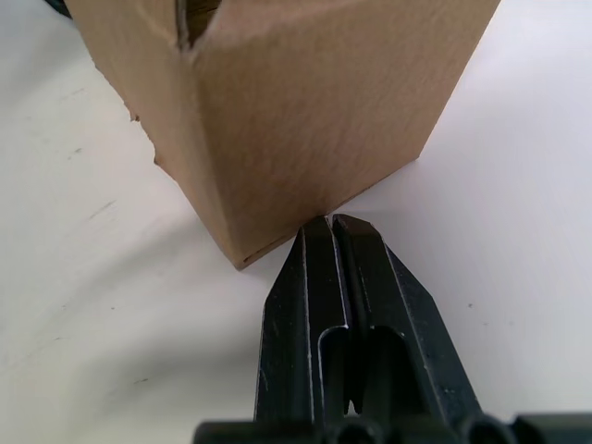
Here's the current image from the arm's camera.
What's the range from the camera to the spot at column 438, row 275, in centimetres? approximately 9.2 centimetres
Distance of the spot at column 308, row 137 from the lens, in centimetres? approximately 6.4 centimetres
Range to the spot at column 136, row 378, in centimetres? approximately 8.1 centimetres
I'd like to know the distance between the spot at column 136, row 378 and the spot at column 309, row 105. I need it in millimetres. approximately 70 millimetres
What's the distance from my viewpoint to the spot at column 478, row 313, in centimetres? approximately 8.8 centimetres
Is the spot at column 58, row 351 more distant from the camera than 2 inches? yep
